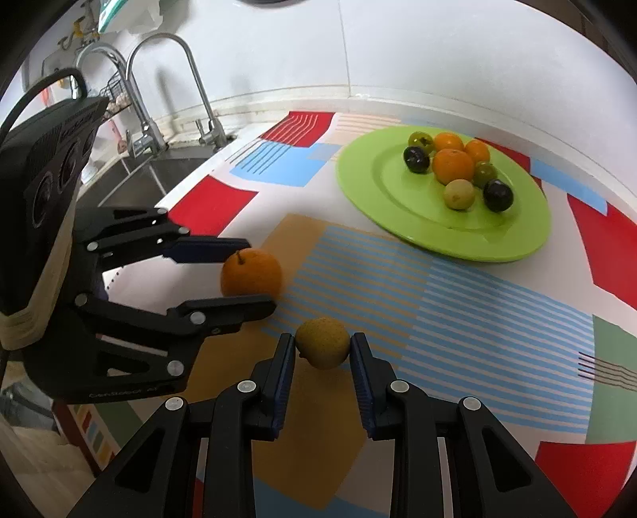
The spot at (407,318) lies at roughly 14.2 centimetres from the camera.
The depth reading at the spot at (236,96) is 37.5 centimetres.
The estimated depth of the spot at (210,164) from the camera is 31.2 centimetres.
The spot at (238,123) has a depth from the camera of 41.2 centimetres.
